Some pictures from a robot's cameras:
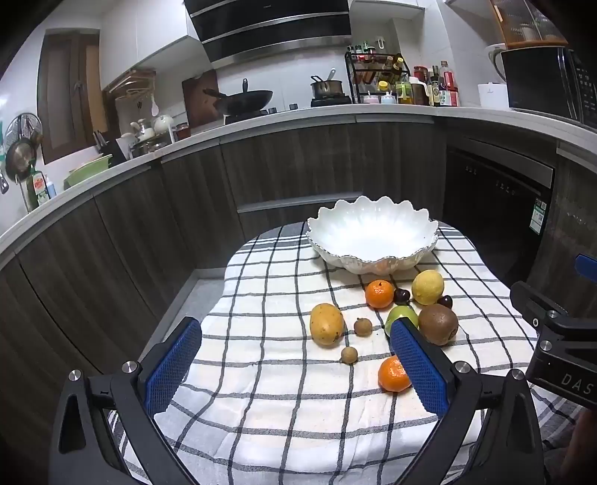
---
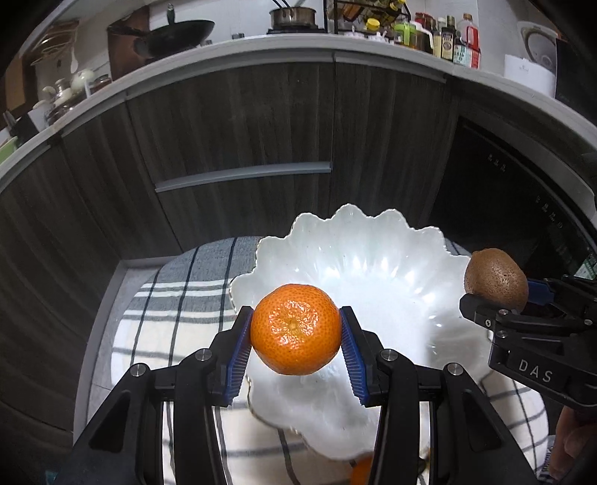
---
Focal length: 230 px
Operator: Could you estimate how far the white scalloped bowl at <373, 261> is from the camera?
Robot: 0.293 m.
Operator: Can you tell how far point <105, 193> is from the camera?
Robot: 0.618 m.
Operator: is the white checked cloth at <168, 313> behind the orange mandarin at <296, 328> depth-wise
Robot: Yes.
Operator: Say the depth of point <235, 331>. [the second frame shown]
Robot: 0.091 m.
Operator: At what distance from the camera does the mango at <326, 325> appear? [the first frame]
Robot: 0.299 m.
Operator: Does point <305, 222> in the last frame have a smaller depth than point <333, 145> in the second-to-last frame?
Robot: Yes.
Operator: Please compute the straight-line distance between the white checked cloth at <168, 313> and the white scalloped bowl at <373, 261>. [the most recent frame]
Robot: 0.286 m.
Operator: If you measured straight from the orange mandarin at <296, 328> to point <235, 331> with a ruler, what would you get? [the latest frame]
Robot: 0.026 m.
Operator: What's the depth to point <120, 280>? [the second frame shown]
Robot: 0.878 m.
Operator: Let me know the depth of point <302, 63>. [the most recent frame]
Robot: 0.432 m.
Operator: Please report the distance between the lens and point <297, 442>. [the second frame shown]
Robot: 0.168 m.
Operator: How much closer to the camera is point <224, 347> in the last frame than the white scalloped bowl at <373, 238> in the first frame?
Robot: 0.450 m.
